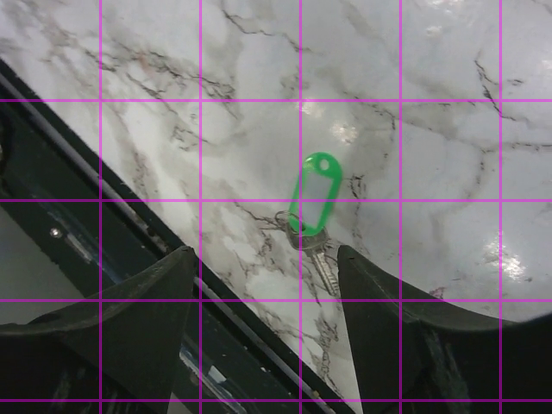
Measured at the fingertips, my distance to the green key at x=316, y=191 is 0.05 metres.
